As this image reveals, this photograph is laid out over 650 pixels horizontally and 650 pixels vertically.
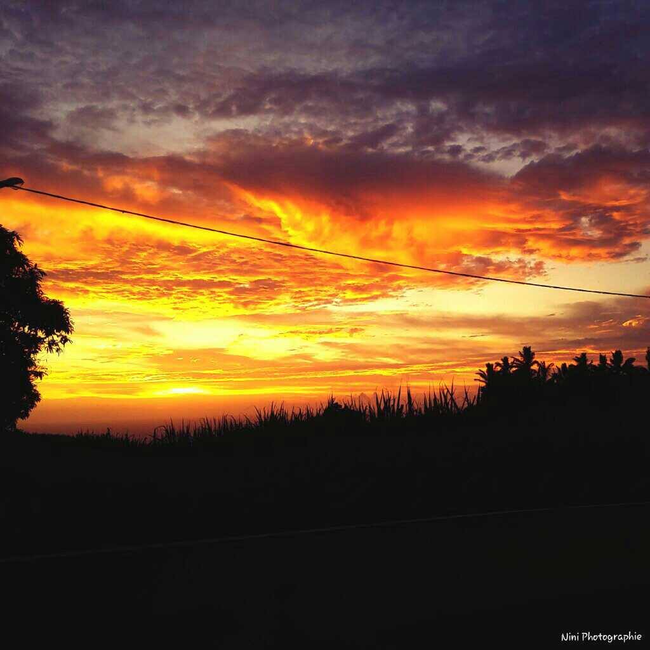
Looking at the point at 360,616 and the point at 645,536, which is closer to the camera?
the point at 360,616

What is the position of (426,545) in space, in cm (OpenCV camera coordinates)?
(100, 217, 650)

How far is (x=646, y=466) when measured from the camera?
1398cm

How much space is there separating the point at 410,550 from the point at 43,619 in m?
3.27

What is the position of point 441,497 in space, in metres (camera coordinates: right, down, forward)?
(2.03, 3.01, 11.51)

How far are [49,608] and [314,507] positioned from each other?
19.4 feet

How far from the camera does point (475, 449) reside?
14219mm

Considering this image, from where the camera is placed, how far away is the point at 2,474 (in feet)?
40.4

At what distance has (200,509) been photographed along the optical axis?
1019cm

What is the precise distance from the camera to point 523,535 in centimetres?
697

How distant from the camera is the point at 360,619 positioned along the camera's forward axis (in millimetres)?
5949

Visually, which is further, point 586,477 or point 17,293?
point 17,293

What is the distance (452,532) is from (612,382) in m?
21.8

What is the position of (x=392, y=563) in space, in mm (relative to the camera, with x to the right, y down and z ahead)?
(642, 2271, 6289)

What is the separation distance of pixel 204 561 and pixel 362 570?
4.84 ft

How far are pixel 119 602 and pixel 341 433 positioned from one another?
513 inches

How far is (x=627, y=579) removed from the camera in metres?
7.33

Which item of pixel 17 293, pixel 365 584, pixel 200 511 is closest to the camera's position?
pixel 365 584

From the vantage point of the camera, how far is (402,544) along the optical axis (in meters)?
6.39

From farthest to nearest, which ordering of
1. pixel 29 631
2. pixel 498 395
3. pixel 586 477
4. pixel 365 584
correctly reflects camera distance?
pixel 498 395 > pixel 586 477 > pixel 365 584 > pixel 29 631

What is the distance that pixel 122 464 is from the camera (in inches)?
609

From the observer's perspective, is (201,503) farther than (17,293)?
No

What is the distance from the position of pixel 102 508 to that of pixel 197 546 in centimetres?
492
